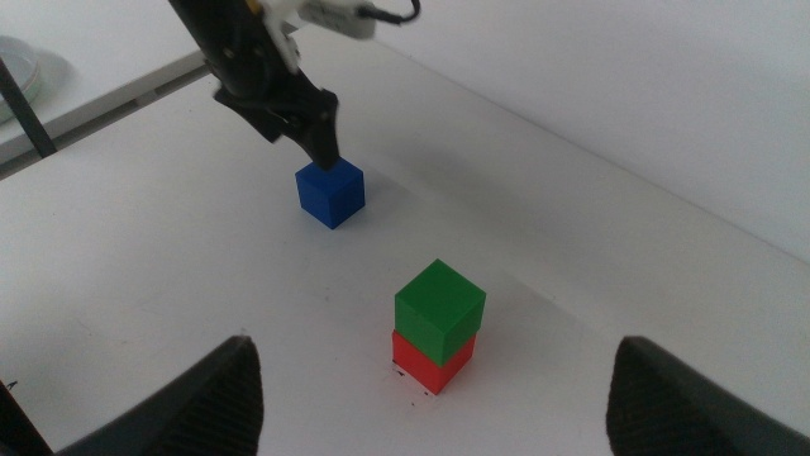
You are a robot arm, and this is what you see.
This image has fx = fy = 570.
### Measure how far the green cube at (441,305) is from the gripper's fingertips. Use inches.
12.0

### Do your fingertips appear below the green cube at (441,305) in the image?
yes

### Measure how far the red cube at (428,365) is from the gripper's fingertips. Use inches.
13.8

